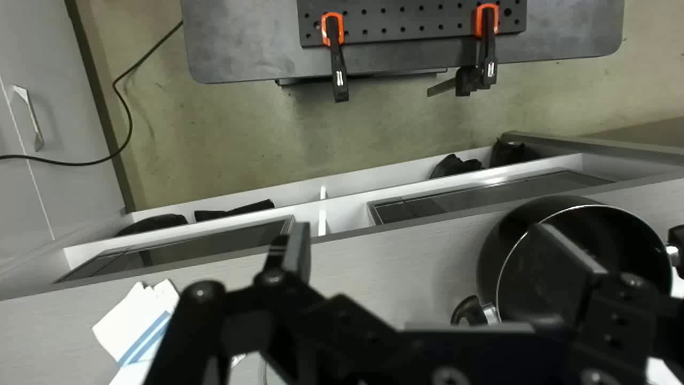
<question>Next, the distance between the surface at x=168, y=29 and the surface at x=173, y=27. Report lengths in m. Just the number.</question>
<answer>0.023</answer>
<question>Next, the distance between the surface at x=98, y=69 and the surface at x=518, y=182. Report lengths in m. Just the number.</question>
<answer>1.533</answer>
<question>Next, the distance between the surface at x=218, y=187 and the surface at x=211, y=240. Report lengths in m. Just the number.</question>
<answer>0.623</answer>
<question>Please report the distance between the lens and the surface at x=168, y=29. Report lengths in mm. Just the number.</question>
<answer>1472</answer>
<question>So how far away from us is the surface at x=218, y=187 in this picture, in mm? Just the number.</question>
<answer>1612</answer>
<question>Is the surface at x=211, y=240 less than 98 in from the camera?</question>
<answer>Yes.</answer>
